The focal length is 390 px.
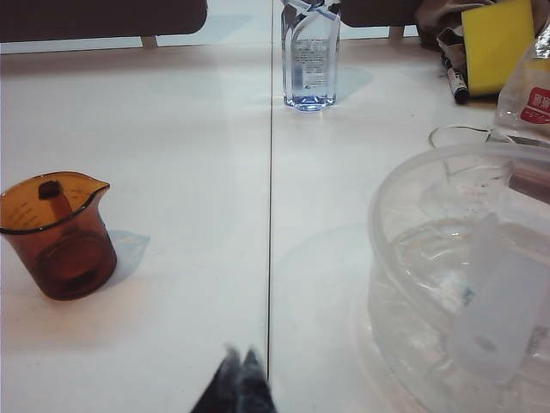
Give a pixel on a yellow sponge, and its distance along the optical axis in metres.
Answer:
(498,43), 0.430 metres

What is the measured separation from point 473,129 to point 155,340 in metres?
0.355

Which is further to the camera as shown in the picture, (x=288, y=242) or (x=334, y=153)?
(x=334, y=153)

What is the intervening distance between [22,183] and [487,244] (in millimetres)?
291

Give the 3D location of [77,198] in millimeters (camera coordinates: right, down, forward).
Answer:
(-131, -4, 255)

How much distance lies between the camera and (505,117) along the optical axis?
13.94 inches

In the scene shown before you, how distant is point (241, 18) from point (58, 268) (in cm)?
66.7

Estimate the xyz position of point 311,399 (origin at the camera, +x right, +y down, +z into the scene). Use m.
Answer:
(0.016, 0.096, 0.194)

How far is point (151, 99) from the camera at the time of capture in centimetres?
48.4

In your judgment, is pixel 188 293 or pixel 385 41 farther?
pixel 385 41

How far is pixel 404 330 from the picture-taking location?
212mm

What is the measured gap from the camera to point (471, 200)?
26.0 cm

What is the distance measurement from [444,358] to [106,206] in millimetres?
269

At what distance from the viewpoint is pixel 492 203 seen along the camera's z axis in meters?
0.260

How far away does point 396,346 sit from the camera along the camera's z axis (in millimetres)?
212

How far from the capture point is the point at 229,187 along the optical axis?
33.7cm

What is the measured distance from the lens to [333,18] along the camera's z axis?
0.391m

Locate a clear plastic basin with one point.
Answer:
[430,283]

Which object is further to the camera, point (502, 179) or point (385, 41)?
point (385, 41)
